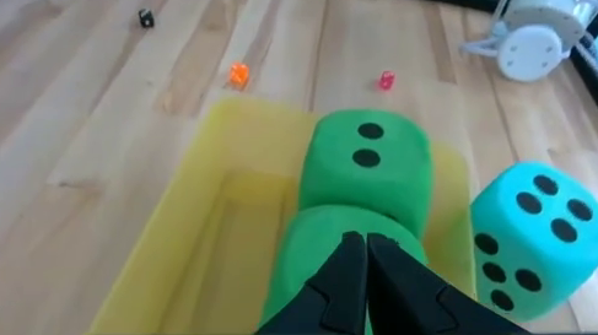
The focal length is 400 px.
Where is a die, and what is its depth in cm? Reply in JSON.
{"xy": [543, 225], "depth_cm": 24.6}
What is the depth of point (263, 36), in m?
0.463
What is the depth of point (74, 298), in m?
0.248
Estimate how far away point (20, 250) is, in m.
0.260
